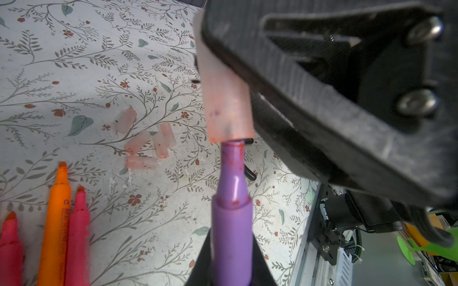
Q1. Estimate how much forward motion is left before the fingertips draw even with the outer pink-red pen @ column 78, row 260. Use a full sentence.
A1. Along the tool axis, the outer pink-red pen @ column 78, row 260 sits beyond the tool tip by 0.7 inches.

Q2. Am I to the right of the outer pink-red pen @ column 78, row 260, meaning I should slide left? Return a boolean.
A2. True

Q3. Does the hand have to go higher or lower in its camera image to point at the outer pink-red pen @ column 78, row 260? Use a full sentence.
A3. In image space, the end effector points at the outer pink-red pen @ column 78, row 260 after moving down.

Q4. Exercise: find the lateral displacement from the fingertips to the purple pen @ column 237, row 243. Use a full sentence.
A4. The lateral move that lines the hand up with the purple pen @ column 237, row 243 is 0.1 inches right.

